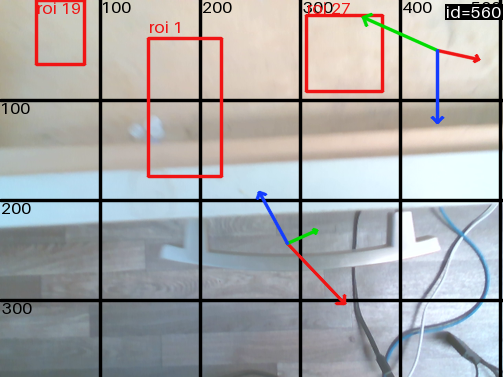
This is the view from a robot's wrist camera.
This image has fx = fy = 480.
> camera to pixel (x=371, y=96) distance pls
28.8 cm
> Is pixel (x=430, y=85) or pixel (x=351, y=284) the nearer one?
pixel (x=430, y=85)
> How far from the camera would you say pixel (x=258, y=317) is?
97.1 cm
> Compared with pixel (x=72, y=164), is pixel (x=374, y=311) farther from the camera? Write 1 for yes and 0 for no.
1
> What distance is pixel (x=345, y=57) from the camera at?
29.0 cm
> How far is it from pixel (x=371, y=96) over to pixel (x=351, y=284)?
74.2 cm
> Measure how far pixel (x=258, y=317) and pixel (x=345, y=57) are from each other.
76.7 cm
